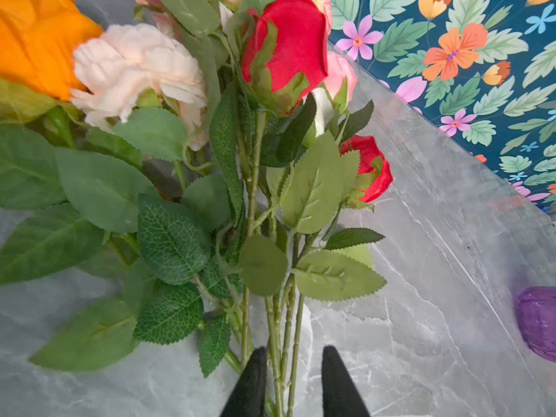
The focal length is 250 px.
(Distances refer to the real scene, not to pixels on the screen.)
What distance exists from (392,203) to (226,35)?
0.244 metres

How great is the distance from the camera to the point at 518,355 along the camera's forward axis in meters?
0.345

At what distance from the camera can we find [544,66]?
340 mm

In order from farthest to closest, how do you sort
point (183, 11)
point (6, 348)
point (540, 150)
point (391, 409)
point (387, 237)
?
1. point (540, 150)
2. point (387, 237)
3. point (391, 409)
4. point (183, 11)
5. point (6, 348)

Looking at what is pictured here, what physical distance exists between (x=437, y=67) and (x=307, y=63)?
329 millimetres

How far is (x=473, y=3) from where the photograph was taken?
0.294m

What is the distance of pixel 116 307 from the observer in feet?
0.493

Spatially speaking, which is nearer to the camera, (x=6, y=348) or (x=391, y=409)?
(x=6, y=348)

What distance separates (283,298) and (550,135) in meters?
0.603

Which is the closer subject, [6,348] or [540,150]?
[6,348]

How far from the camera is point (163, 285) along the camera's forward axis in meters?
0.151

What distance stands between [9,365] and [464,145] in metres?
0.652

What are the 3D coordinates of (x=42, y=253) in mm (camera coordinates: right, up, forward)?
(-121, -22, 142)

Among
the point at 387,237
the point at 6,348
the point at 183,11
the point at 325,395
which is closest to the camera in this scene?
the point at 325,395

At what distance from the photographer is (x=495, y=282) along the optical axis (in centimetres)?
37.2

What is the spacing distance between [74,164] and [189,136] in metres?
0.056

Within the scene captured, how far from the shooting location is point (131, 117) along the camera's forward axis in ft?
0.480

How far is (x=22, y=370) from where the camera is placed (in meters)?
0.130

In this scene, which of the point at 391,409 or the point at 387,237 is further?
the point at 387,237

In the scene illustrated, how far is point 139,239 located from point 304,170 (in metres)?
0.107

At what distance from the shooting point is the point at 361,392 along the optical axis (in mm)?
207

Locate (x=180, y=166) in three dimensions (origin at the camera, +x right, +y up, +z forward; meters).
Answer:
(-0.060, 0.024, 0.166)

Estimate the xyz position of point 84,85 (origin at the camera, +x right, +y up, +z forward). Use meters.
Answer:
(-0.103, 0.061, 0.147)
